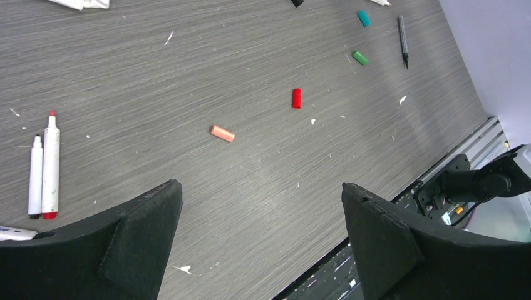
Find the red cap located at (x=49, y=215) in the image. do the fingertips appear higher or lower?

higher

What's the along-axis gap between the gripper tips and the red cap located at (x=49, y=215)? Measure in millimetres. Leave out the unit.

41

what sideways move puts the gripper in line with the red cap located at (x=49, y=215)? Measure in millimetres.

left by 214

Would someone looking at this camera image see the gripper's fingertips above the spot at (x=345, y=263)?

yes

